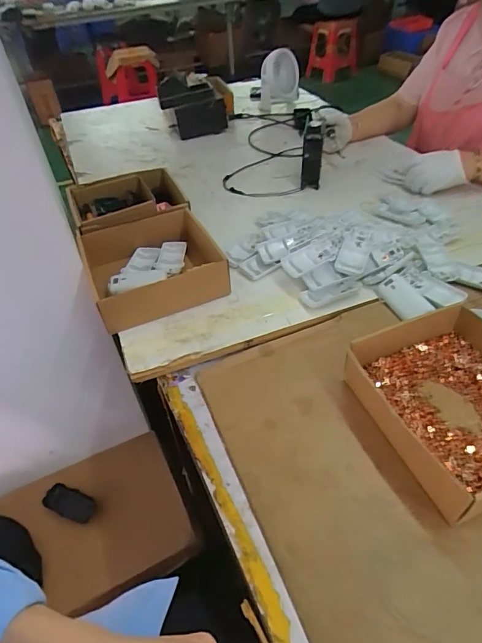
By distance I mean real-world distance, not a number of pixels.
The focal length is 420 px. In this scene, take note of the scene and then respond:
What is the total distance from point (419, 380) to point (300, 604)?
0.966 ft

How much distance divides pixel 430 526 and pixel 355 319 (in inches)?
11.61

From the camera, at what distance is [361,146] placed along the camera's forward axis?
101.1 centimetres

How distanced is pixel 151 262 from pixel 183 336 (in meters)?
0.176

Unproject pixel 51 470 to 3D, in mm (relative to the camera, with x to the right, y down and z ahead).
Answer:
(-394, 310, 861)

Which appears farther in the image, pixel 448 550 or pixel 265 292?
pixel 265 292

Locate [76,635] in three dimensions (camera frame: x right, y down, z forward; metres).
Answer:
(-0.117, 0.224, 0.296)

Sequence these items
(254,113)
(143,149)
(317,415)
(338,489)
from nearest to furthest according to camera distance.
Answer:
(338,489)
(317,415)
(143,149)
(254,113)

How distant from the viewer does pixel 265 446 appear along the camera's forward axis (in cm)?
49.8

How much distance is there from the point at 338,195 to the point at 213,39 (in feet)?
6.978

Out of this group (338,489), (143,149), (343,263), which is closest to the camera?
(338,489)

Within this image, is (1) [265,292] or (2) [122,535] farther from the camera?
(2) [122,535]

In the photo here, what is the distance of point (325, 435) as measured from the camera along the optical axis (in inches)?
19.65

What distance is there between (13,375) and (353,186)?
0.744 meters

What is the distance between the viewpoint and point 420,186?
33.16 inches

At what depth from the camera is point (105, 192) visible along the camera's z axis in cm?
79.0

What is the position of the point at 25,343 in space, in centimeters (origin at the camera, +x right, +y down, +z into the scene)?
(-35.2, 3.7, 67.7)

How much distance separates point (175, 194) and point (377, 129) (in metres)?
0.632

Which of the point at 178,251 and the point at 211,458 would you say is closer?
the point at 211,458

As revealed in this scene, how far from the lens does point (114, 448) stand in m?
0.902

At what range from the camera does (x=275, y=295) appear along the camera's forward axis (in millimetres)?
661

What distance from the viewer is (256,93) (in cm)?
123.4

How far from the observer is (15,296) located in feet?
2.043
